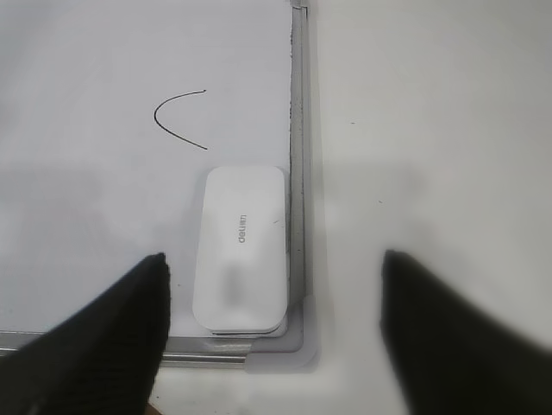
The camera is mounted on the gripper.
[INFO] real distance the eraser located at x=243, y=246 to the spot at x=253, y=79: 21.1 cm
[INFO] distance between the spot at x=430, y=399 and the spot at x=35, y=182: 36.7 cm
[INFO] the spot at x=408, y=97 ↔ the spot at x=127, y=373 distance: 40.4 cm
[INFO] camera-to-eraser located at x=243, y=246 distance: 29.2 cm
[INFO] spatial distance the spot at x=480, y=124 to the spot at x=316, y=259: 21.9 cm
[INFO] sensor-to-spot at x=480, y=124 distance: 41.3 cm
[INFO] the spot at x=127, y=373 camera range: 8.8 cm
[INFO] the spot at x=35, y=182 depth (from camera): 36.3 cm
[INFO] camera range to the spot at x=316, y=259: 33.1 cm
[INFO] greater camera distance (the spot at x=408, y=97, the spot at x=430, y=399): the spot at x=408, y=97
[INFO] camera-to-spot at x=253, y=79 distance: 43.7 cm
